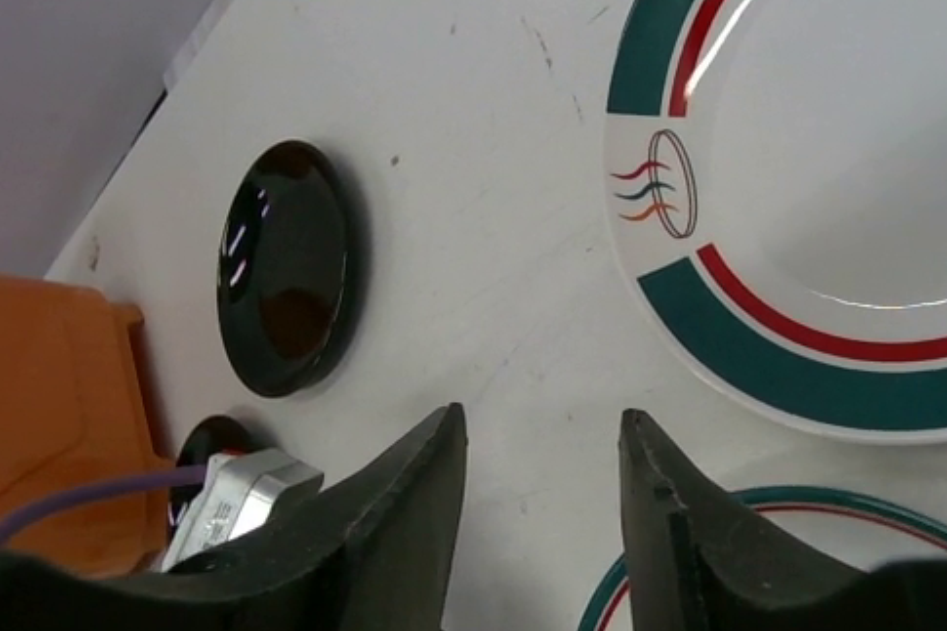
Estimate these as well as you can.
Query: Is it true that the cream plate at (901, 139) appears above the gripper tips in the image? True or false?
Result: true
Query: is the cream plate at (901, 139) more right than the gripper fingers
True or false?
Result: true
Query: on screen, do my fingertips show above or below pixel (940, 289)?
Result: below
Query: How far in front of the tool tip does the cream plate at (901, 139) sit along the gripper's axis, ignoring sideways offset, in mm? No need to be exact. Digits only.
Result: 110
